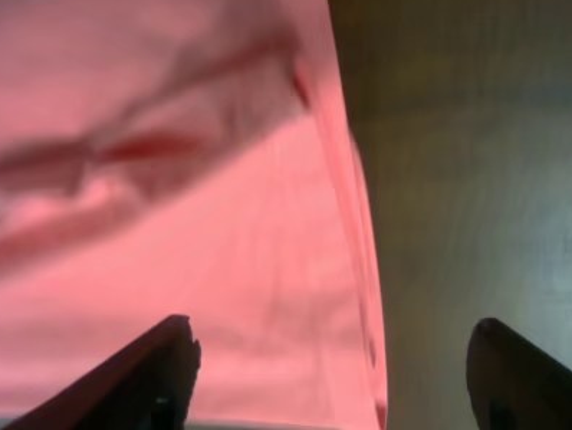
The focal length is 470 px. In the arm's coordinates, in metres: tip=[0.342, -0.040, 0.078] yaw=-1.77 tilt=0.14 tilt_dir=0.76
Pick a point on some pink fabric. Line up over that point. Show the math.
Pink fabric: at (120, 179)
Spot straight below the gripper: (359, 182)
Error right in the image ~ -0.099 m
Error up in the image ~ -0.004 m
Image right, in the arm's axes = (cos(yaw), sin(yaw)) = (cos(-1.77), sin(-1.77)) = (-0.198, -0.980)
Image up, in the arm's axes = (-sin(yaw), cos(yaw)) = (0.980, -0.198)
Move = error right * image right + error up * image up = -0.099 * (-0.198, -0.980) + (-0.004) * (0.980, -0.198) = (0.016, 0.098) m
Target = tip + move = (0.342, -0.040) + (0.016, 0.098) = (0.358, 0.058) m
Length of the move = sqrt(0.016**2 + 0.098**2) = 0.099 m
Lined up already (within 0.02 m)? 0.099 >= 0.02, so no
